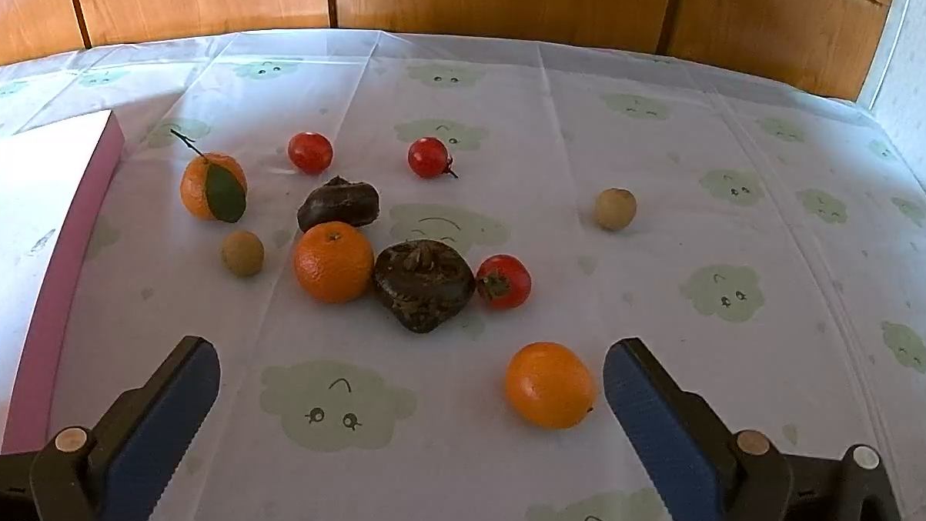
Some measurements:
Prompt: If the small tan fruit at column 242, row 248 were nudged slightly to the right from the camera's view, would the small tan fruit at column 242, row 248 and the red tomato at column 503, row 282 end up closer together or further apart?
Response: closer together

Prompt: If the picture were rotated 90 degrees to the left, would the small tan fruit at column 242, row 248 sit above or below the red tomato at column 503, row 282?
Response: below

